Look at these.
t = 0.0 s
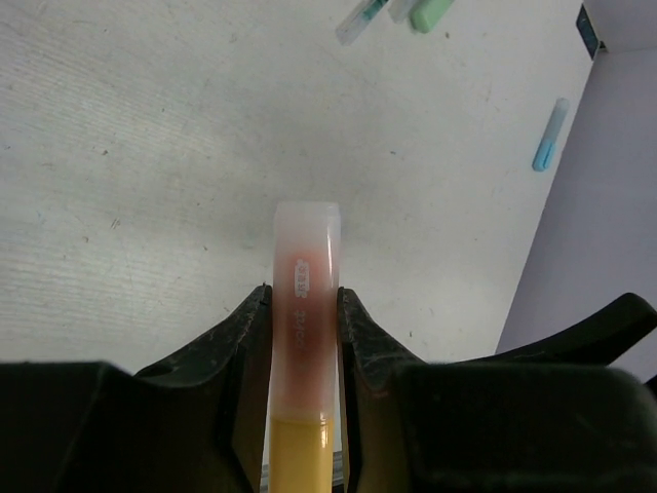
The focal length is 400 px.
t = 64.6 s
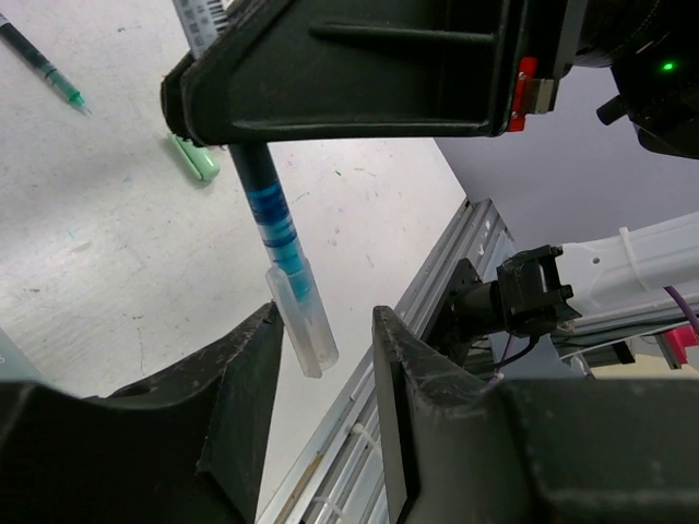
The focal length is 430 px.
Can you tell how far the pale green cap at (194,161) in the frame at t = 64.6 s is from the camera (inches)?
Close to 12.7 inches.
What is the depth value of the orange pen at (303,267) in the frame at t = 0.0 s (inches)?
5.5 inches or so.
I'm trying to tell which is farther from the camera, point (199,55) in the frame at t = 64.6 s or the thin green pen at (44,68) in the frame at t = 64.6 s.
Farther: the thin green pen at (44,68) in the frame at t = 64.6 s
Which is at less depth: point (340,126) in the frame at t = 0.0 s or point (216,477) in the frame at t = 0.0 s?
Point (216,477) in the frame at t = 0.0 s is nearer the lens.
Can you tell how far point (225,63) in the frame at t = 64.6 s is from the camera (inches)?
Estimated at 3.3 inches.
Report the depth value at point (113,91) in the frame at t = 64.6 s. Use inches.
It's about 12.1 inches away.
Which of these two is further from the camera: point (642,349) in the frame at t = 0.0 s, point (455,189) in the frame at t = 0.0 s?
point (642,349) in the frame at t = 0.0 s
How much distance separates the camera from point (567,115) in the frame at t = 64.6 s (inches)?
24.9 inches from the camera.
